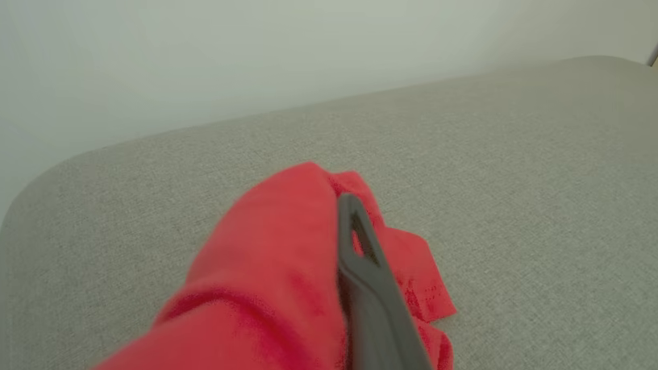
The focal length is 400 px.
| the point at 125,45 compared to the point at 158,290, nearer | the point at 158,290 |
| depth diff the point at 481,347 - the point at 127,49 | -280 millimeters |
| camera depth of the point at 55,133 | 527 millimeters |
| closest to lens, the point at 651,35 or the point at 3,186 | the point at 3,186 |
